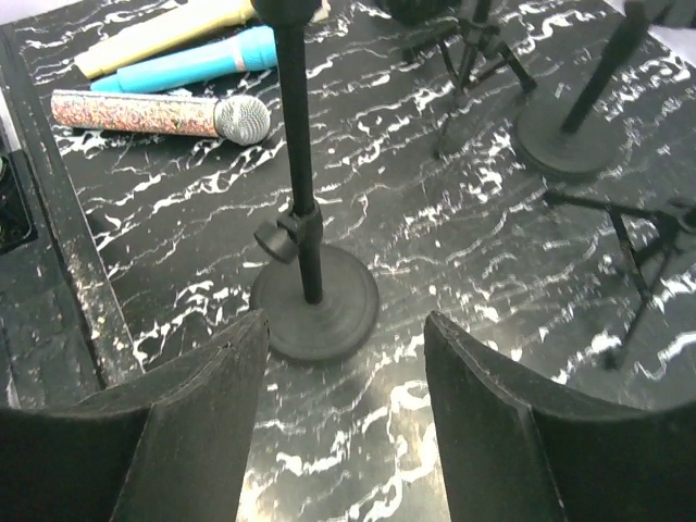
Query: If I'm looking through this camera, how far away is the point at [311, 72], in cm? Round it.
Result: About 52 centimeters
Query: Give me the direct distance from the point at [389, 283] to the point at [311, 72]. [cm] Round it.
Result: About 29 centimeters
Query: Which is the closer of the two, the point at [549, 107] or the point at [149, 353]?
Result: The point at [149, 353]
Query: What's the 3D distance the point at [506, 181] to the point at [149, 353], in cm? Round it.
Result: About 39 centimeters
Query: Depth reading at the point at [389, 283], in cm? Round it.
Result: About 40 centimeters
